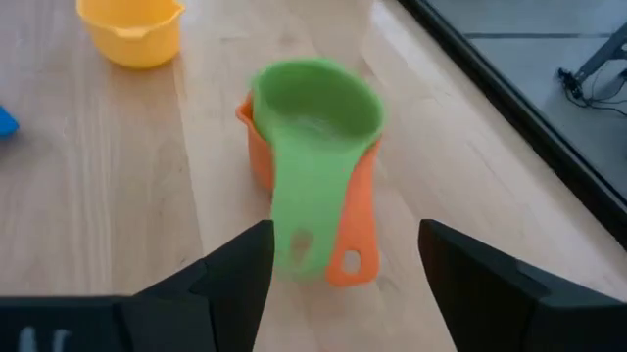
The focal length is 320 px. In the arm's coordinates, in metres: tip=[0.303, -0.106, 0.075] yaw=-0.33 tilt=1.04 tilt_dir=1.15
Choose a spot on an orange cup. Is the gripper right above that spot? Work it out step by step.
Orange cup: pixel (348, 245)
Going straight down, the gripper lands at: (309, 306)
Gap right in the image ~ 0.012 m
Gap up in the image ~ 0.015 m
Image right, in the arm's axes = (cos(yaw), sin(yaw)) = (cos(-0.33), sin(-0.33)) = (0.946, -0.324)
Image up, in the arm's axes = (-sin(yaw), cos(yaw)) = (0.324, 0.946)
Move = gap right * image right + gap up * image up = 0.012 * (0.946, -0.324) + 0.015 * (0.324, 0.946) = (0.016, 0.010) m
New position = tip + move = (0.303, -0.106) + (0.016, 0.010) = (0.319, -0.096) m
Length of the move = sqrt(0.016**2 + 0.010**2) = 0.019 m
Lined up (within 0.02 m)? 0.019 < 0.02, so yes
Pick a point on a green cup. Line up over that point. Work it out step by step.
Green cup: pixel (313, 109)
Going straight down, the gripper lands at: (309, 306)
Gap right in the image ~ -0.004 m
Gap up in the image ~ 0.122 m
Image right, in the arm's axes = (cos(yaw), sin(yaw)) = (cos(-0.33), sin(-0.33)) = (0.946, -0.324)
Image up, in the arm's axes = (-sin(yaw), cos(yaw)) = (0.324, 0.946)
Move = gap right * image right + gap up * image up = -0.004 * (0.946, -0.324) + 0.122 * (0.324, 0.946) = (0.036, 0.117) m
New position = tip + move = (0.303, -0.106) + (0.036, 0.117) = (0.339, 0.011) m
Length of the move = sqrt(0.036**2 + 0.117**2) = 0.122 m
Lined up to begin with (within 0.02 m)? 0.122 >= 0.02, so no
